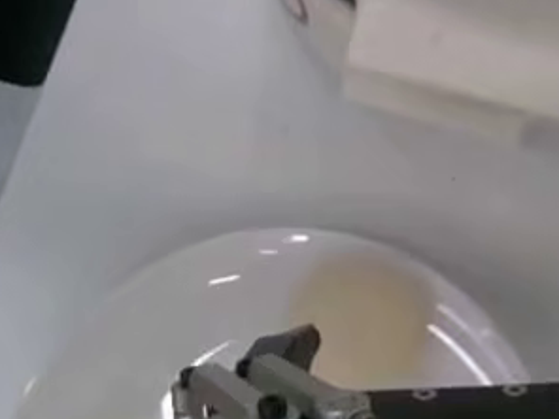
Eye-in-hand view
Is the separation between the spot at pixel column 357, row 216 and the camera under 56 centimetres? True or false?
True
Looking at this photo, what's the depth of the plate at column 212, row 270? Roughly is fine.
38 centimetres
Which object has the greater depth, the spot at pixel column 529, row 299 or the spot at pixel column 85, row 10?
The spot at pixel column 85, row 10
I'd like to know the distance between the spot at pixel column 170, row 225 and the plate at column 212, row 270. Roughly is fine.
5 centimetres
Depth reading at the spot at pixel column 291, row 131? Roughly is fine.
41 centimetres
